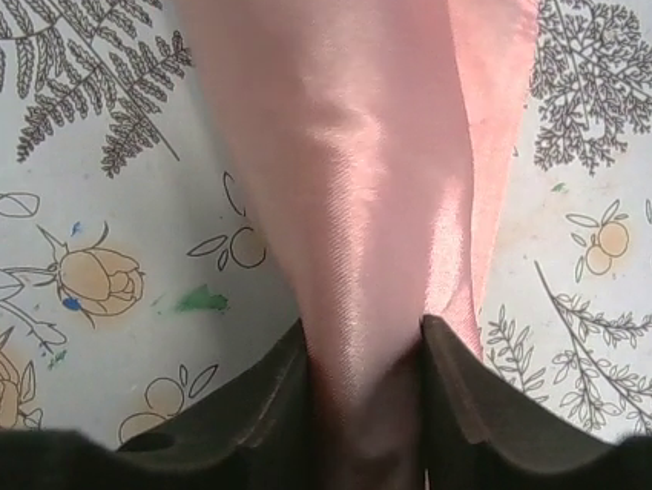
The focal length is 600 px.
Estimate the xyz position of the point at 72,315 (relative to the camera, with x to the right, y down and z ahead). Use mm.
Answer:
(-59, 17, 146)

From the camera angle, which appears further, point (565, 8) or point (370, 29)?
point (565, 8)

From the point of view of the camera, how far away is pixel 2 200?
0.143 meters

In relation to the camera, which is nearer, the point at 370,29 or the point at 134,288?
the point at 370,29

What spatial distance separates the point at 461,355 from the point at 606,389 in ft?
0.266

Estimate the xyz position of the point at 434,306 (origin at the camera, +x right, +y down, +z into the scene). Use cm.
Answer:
(2.4, 1.3, 12.9)

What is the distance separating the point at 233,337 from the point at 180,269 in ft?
0.069

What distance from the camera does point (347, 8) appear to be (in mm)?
122

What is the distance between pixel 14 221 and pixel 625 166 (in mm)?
159

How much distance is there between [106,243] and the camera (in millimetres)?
147

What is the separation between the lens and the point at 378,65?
12.4cm

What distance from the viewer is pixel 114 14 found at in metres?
0.144

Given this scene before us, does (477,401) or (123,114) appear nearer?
(477,401)

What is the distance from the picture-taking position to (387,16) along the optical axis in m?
0.126

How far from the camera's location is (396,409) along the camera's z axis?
118 mm

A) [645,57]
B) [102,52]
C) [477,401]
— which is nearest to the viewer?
[477,401]

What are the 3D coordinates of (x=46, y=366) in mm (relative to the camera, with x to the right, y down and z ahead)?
(-65, 28, 146)

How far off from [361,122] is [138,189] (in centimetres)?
5.9

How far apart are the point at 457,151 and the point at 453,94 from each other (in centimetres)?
1.4

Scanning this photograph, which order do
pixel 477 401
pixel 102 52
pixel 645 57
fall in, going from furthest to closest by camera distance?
pixel 645 57, pixel 102 52, pixel 477 401

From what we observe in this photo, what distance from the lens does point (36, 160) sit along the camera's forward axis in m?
0.144

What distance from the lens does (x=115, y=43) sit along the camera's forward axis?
14.5 centimetres
